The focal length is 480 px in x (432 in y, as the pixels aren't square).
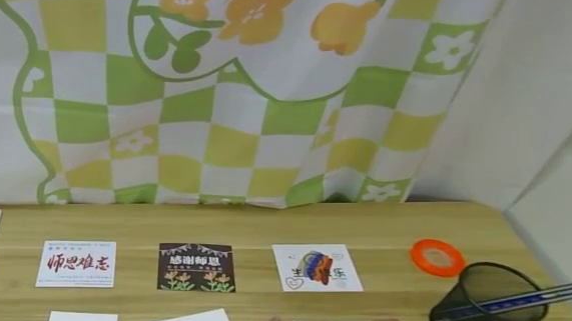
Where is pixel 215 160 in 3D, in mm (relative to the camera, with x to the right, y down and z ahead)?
(-99, -1, 709)

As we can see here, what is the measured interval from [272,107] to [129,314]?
354 millimetres

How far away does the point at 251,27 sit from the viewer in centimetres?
57.0

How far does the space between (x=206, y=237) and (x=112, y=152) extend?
0.206 m

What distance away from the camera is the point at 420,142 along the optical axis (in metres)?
0.792

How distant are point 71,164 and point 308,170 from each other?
0.367 meters

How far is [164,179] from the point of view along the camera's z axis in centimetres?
74.4

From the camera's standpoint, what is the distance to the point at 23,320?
559mm

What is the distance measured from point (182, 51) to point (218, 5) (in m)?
0.071

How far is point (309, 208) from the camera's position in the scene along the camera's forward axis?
2.771 feet

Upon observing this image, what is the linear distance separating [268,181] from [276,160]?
4.9 centimetres

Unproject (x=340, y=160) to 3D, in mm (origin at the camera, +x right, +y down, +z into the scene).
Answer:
(80, 1, 810)

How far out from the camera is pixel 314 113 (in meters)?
0.657

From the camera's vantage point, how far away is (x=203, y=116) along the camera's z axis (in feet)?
2.224

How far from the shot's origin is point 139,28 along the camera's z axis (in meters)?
0.525

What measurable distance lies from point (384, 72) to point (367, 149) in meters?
0.154

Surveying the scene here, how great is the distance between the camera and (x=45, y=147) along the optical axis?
2.019ft

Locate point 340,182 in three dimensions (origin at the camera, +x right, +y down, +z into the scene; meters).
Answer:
(0.085, 0.041, 0.842)
